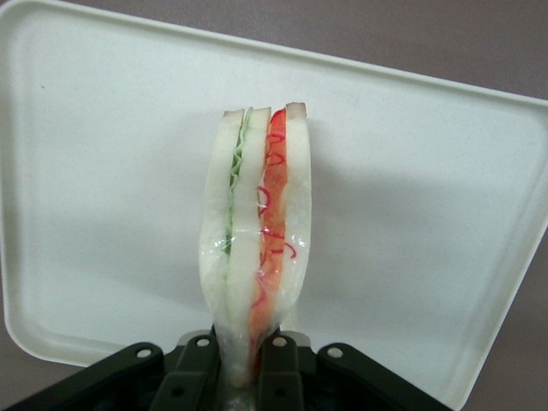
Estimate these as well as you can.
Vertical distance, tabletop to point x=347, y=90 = 0 cm
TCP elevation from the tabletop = 9 cm
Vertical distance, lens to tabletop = 23 cm
